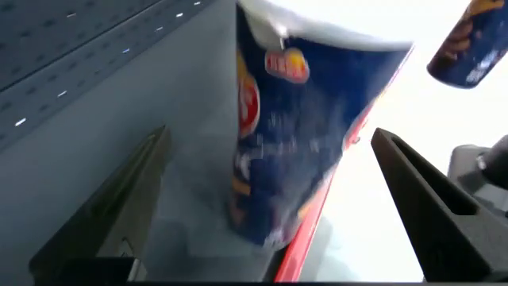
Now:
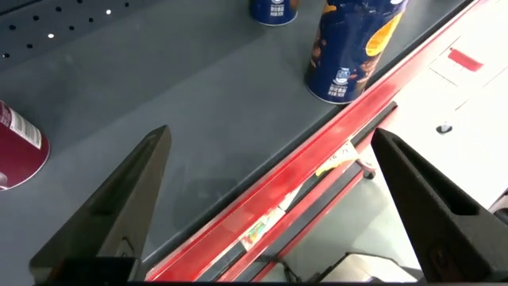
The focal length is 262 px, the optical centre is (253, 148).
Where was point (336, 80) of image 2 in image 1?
[270, 235]
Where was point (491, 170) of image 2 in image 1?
hidden
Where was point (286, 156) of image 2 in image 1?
out of view
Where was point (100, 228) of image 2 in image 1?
on the gripper
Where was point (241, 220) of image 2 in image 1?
out of view
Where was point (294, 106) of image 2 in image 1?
[227, 273]
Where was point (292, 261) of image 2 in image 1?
out of view
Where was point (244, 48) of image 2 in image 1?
hidden
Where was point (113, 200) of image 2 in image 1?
on the gripper
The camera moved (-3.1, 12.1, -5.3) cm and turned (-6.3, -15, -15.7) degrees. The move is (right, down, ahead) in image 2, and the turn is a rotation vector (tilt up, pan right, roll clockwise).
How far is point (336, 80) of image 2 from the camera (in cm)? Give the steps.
In image 1: (270, 235)
Lens distortion: small
Corrected for the turn = (270, 235) rotated by (6.3, 15, 15.7) degrees = (318, 218)
Shift in y = 218 − 80 = 138 px
Pixels from centre = 218 − 148 = 70 px
Depth = (focal length × move down − pixels from centre × move ahead) ÷ shift = (262 × 12.1 − 70 × (-5.3)) ÷ 138 = (3170.2 − (-371)) ÷ 138 = 3541.2 ÷ 138 = 25.7 cm
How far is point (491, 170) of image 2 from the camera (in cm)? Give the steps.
In image 1: hidden, so can't triangulate
Depth by eye ≈ 135.2 cm
